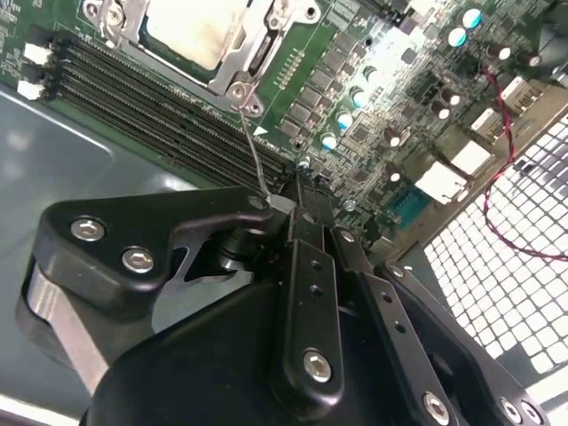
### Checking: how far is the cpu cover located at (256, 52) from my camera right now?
Approx. 177 millimetres

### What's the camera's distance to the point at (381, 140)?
Approx. 203 millimetres

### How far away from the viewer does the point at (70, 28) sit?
Approx. 180 millimetres

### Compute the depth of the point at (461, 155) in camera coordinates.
Approx. 176 millimetres

